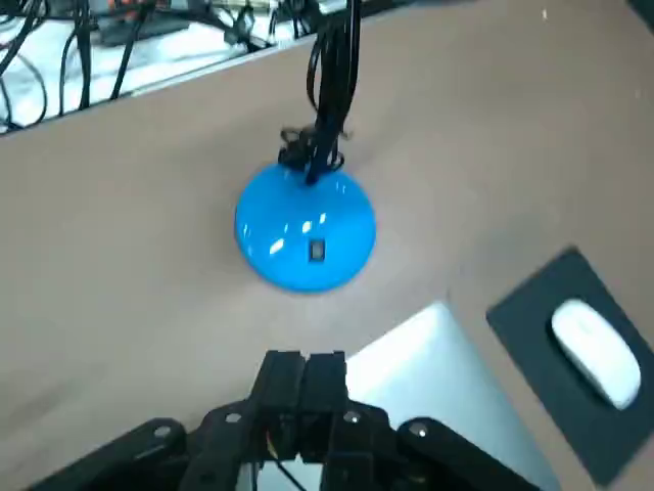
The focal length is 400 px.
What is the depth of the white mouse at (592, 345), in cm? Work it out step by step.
True size: about 11.8 cm
Endpoints: (559, 306), (635, 395)
Size in the image = sqrt((635 - 559)^2 + (395 - 306)^2) = 117 px
Distance = focal length * true size / size in the image = 400 * 11.8 / 117 = 40.3 cm
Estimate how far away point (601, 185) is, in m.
0.513
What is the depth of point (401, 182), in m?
0.440
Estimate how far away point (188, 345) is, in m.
0.338
